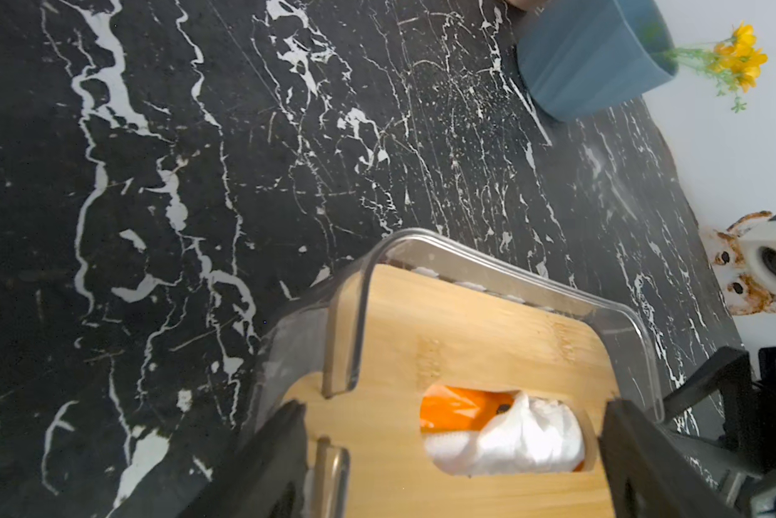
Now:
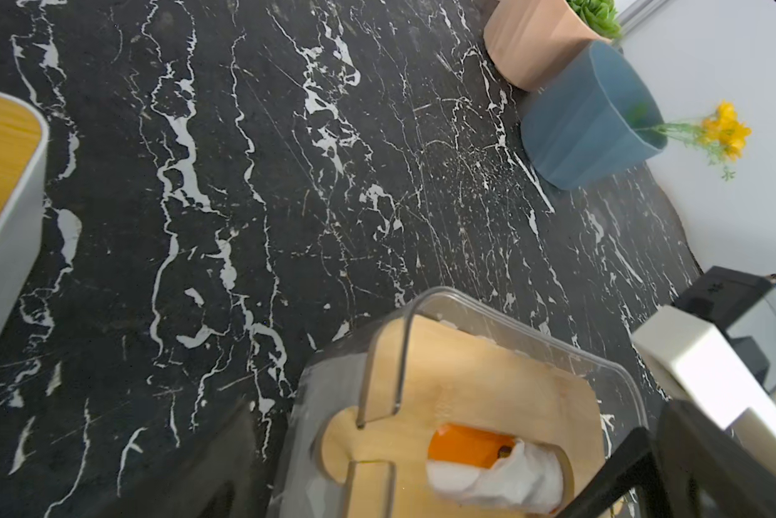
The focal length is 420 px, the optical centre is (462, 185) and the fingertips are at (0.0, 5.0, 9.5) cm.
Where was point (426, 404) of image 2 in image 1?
[409, 363]
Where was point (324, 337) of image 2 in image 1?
[301, 284]
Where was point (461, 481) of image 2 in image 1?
[452, 449]
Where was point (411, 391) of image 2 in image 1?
[388, 350]
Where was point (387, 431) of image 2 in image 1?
[363, 397]
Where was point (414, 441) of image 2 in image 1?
[401, 405]
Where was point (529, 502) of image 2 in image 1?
[546, 461]
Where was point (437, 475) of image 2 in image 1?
[431, 443]
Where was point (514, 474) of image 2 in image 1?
[520, 433]
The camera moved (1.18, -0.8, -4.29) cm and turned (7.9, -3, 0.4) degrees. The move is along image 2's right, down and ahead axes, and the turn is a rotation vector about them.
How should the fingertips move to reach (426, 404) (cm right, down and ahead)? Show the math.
Match in image 1: (409, 363)
Lens distortion: small, but non-square pixels can throw off triangulation
Depth by eye ≈ 19.7 cm
Right of the camera ≈ -1.7 cm
Down from the camera ≈ 9.6 cm
Offset = (right, down, depth) - fingertips = (-1.7, 9.6, 19.7) - (0.0, 5.0, 9.5) = (-1.7, 4.6, 10.2) cm
Is that point where the fingertips would close? no
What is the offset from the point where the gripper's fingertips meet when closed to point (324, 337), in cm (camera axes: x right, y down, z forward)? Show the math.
Match in image 1: (301, 284)
Lens distortion: small
Without the rotation = (301, 284) rotated by (-7.9, 3, -0.4) degrees = (320, 346)
Shift in y = 346 - 337 = 9 px, too small to triangulate
Depth by eye ≈ 26.1 cm
Right of the camera ≈ -8.5 cm
Down from the camera ≈ 8.8 cm
Offset = (right, down, depth) - fingertips = (-8.5, 8.8, 26.1) - (0.0, 5.0, 9.5) = (-8.5, 3.8, 16.6) cm
Is that point where the fingertips would close? no
